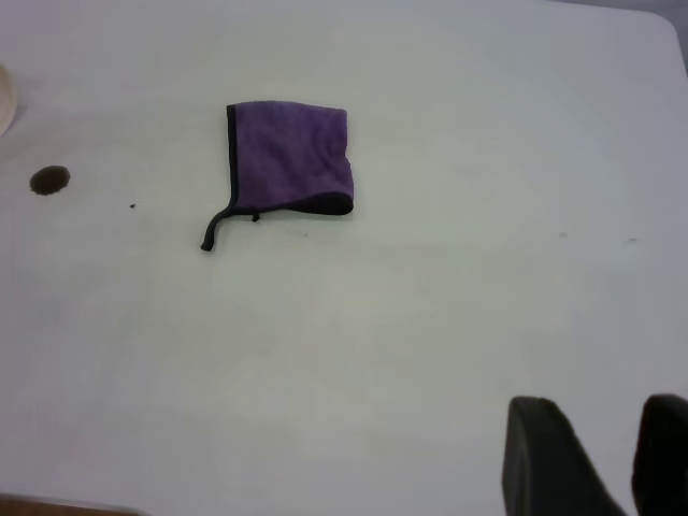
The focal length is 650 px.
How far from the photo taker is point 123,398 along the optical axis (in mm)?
480

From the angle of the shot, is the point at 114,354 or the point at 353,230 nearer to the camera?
the point at 114,354

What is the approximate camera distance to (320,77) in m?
0.647

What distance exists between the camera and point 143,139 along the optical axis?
0.600 meters

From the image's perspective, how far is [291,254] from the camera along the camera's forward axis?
0.545 meters

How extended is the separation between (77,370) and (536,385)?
1.126ft

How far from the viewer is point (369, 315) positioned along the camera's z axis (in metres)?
0.519

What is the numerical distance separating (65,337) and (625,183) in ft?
1.614

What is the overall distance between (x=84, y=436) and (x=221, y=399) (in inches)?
3.84

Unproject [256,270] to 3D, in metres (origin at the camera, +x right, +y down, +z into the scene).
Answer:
(-0.067, 0.006, 0.536)

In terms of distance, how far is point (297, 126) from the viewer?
592 millimetres

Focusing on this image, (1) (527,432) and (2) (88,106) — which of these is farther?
(2) (88,106)

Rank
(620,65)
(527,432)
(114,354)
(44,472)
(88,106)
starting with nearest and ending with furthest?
(527,432) → (44,472) → (114,354) → (88,106) → (620,65)

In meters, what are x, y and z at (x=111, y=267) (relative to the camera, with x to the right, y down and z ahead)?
(-0.184, 0.003, 0.533)

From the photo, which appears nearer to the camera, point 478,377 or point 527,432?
point 527,432

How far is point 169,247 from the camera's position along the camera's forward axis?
54.4 centimetres

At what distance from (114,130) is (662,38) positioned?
56.5 centimetres

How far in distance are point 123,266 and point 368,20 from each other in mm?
365

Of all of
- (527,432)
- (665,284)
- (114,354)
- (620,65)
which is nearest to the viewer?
(527,432)

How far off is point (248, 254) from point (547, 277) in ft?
0.814

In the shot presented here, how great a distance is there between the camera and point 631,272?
0.547 metres

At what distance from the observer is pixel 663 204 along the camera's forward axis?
583mm

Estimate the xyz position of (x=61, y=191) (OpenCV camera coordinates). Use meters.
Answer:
(-0.238, -0.062, 0.568)
